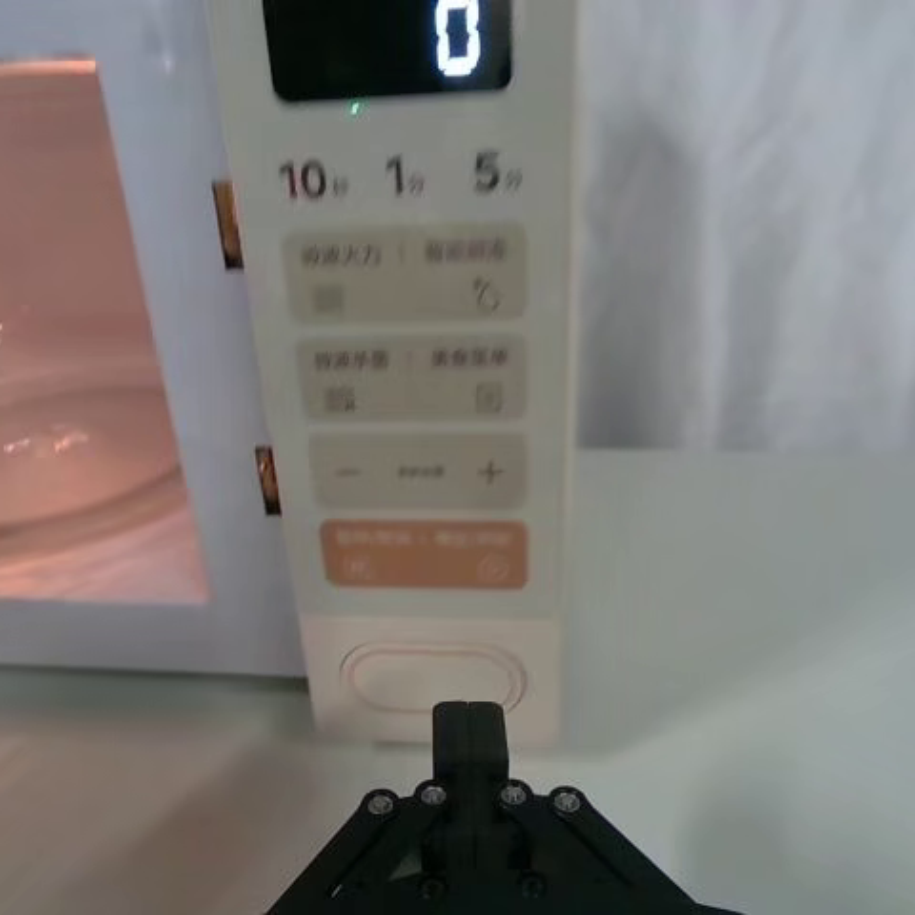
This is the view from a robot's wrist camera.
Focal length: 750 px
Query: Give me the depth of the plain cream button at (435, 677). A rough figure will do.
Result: 24 centimetres
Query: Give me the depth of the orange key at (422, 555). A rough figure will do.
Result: 22 centimetres
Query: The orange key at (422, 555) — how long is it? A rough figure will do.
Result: 6 centimetres
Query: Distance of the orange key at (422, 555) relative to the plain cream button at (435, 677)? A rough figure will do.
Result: 5 centimetres
